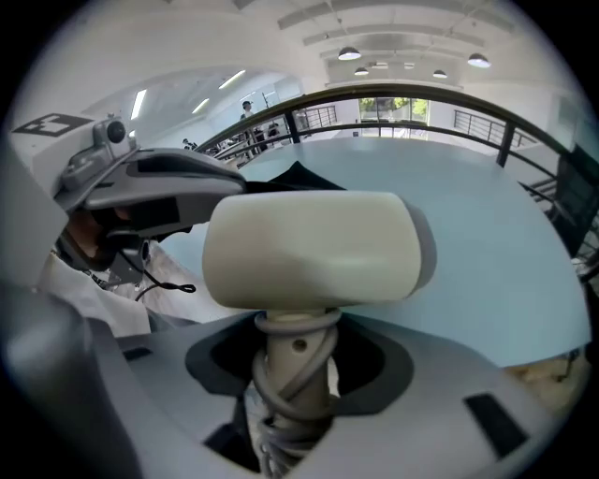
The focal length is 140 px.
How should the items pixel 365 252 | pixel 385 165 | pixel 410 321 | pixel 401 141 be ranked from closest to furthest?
pixel 365 252 < pixel 410 321 < pixel 385 165 < pixel 401 141

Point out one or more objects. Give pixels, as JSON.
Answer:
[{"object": "cord", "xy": [280, 412]}]

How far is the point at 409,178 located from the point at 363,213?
352 mm

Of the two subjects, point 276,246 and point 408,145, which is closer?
point 276,246

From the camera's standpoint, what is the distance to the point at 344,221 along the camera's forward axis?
7.4 cm

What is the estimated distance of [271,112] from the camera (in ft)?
2.525

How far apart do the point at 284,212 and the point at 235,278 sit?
4.5 cm

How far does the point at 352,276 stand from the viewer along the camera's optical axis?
73mm

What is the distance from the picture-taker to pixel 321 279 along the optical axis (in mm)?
73

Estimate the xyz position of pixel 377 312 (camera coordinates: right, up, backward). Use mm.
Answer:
(89, -82, -142)

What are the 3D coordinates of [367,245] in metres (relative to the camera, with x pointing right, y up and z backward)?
(0.036, -0.002, -0.073)

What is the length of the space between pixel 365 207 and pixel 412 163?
18.14 inches

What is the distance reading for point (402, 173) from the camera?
30.8 cm

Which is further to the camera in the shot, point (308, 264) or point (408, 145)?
point (408, 145)

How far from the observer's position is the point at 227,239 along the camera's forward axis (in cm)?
7.4

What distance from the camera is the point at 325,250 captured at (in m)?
0.073

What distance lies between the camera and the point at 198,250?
317 mm

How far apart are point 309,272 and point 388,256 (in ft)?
0.150
